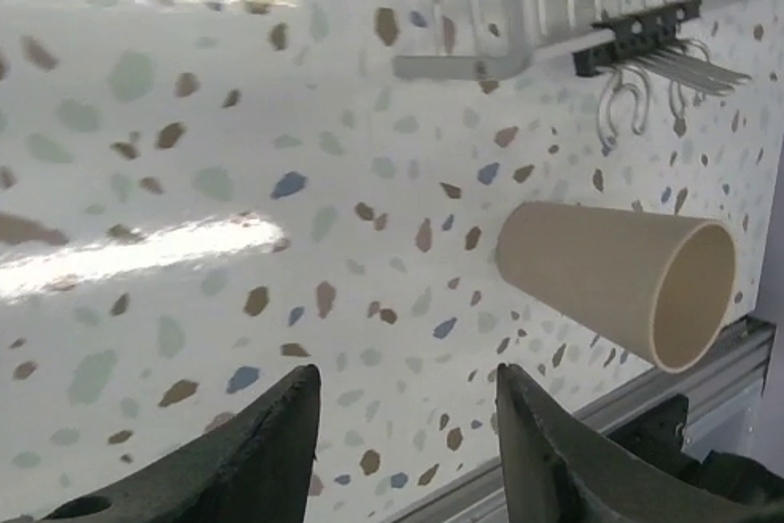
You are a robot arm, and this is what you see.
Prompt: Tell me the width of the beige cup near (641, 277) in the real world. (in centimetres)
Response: 7

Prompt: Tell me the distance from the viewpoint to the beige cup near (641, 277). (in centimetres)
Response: 32

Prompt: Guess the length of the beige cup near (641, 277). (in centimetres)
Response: 14

